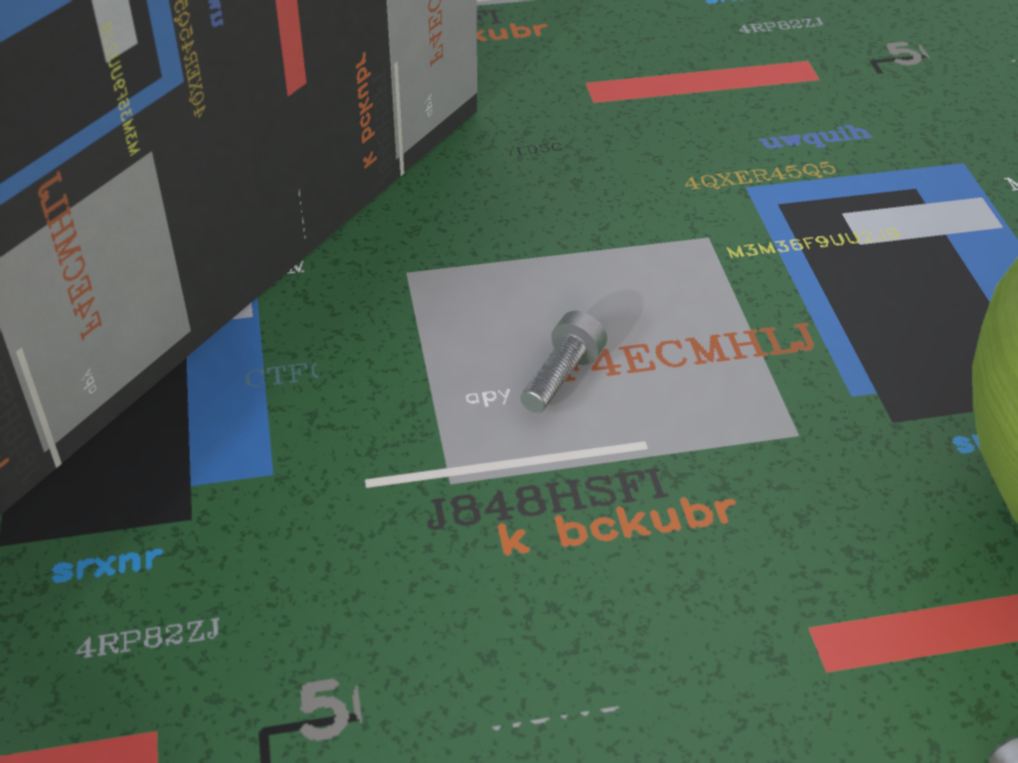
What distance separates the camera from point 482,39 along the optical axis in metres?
0.329

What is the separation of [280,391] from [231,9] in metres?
0.067

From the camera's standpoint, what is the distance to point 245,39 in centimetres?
22.8

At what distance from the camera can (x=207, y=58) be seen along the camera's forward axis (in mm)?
222

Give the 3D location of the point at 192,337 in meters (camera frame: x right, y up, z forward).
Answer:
(-0.058, 0.008, 0.249)

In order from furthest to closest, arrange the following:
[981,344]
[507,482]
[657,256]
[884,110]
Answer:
[884,110] → [657,256] → [507,482] → [981,344]

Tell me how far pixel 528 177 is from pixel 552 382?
0.068 m

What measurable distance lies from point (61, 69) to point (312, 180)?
0.234ft

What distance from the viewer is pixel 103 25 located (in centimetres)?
20.0

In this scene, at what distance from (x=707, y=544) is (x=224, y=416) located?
0.287ft

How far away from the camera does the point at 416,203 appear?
284mm

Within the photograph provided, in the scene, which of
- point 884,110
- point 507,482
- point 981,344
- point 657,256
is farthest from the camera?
point 884,110

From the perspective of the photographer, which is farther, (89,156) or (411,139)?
(411,139)

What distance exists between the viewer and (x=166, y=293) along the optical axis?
237mm

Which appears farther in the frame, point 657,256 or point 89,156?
point 657,256

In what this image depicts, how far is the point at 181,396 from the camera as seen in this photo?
244 millimetres

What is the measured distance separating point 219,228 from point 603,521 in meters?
0.086

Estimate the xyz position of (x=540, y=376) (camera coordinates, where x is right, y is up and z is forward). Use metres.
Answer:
(0.005, 0.001, 0.239)

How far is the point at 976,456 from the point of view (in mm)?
236

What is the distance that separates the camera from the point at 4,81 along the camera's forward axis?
0.188 metres

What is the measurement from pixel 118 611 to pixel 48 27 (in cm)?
8.8

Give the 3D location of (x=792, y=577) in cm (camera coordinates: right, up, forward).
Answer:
(4.5, -3.1, 21.7)
